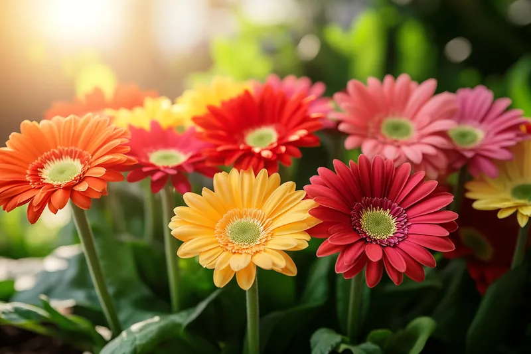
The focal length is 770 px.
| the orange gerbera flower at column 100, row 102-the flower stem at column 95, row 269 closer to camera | The flower stem. |
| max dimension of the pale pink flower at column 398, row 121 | 89 millimeters. |
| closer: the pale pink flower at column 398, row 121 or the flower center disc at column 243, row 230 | The flower center disc. |
